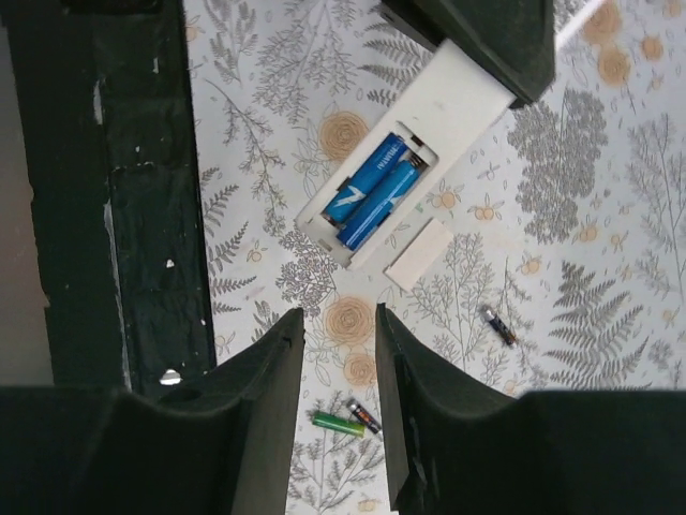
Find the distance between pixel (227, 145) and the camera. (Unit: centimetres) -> 32.3 cm.
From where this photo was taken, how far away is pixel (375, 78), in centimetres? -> 33.2 cm.
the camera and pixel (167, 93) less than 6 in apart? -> No.
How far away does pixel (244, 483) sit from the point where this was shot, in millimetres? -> 64 mm.
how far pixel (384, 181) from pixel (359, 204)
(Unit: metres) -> 0.014 m.
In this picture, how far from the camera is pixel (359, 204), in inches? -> 7.1 in.
